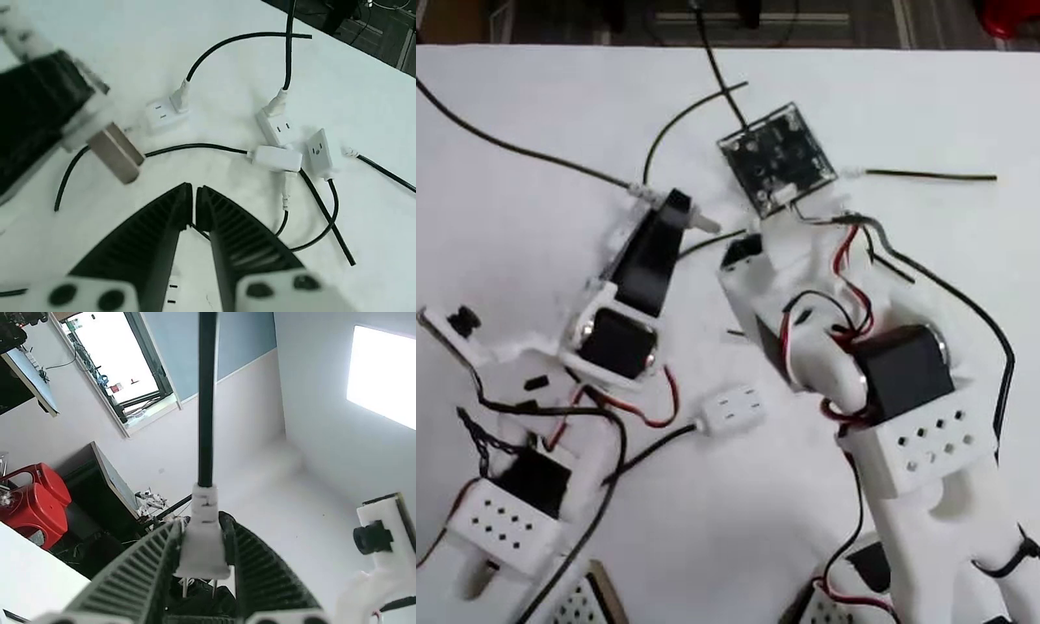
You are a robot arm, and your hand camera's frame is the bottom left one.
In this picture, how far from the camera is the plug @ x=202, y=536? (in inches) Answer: 4.7 in.
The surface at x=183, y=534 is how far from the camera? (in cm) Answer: 11.9 cm.
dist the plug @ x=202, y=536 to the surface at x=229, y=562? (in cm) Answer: 1.4 cm.
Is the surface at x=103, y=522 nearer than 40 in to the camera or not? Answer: Nope.
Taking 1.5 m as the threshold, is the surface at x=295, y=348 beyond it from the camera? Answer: Yep.
